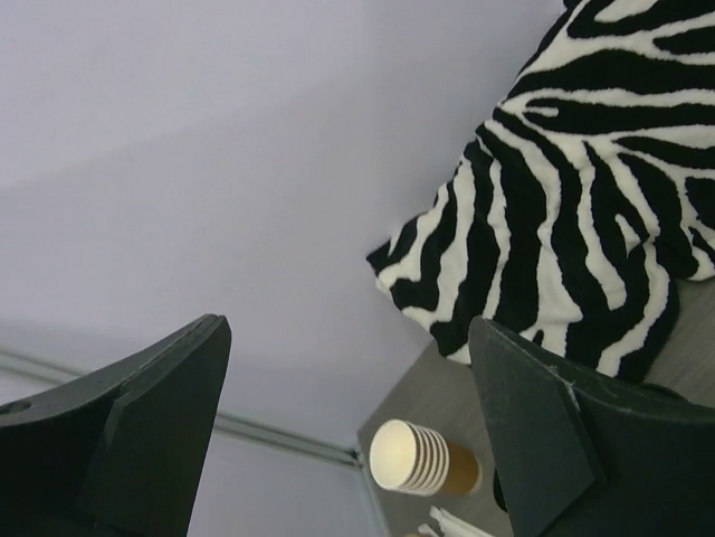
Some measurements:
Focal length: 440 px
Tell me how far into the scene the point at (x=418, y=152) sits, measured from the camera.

The camera is 68.1 centimetres from the point at (x=418, y=152).

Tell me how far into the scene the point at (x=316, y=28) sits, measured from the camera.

The camera is 57.0 centimetres from the point at (x=316, y=28).

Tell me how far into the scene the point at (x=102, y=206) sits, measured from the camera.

The camera is 59.8 centimetres from the point at (x=102, y=206).

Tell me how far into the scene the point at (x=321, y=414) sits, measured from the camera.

The camera is 87.6 centimetres from the point at (x=321, y=414).

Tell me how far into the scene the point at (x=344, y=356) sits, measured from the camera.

The camera is 82.4 centimetres from the point at (x=344, y=356).

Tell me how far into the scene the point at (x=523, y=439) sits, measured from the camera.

The camera is 10.2 centimetres from the point at (x=523, y=439).

